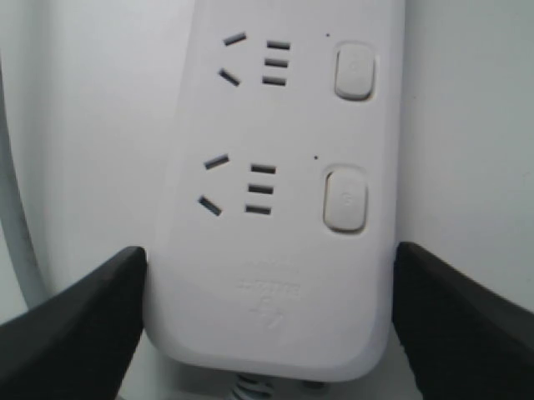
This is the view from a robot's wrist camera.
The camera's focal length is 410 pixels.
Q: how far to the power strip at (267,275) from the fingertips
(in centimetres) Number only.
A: 0.9
